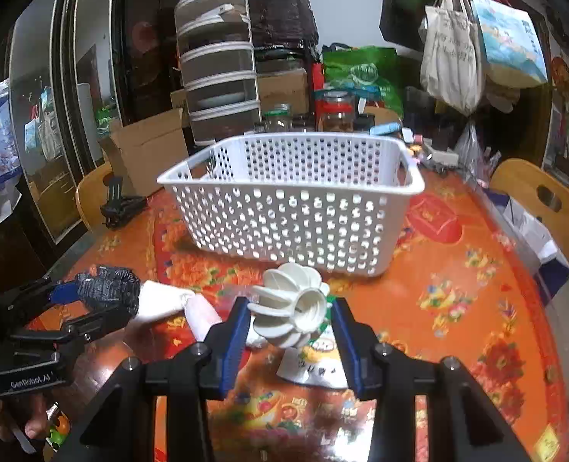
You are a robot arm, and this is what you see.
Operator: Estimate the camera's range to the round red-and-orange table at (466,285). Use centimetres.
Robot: 22.8 centimetres
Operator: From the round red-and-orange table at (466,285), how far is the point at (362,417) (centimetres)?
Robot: 20.8 centimetres
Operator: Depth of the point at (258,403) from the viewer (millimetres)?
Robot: 161 millimetres
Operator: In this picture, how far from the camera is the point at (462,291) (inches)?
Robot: 8.8 inches
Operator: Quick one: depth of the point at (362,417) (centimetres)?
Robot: 13.9 centimetres
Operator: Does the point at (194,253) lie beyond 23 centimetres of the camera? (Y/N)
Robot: Y
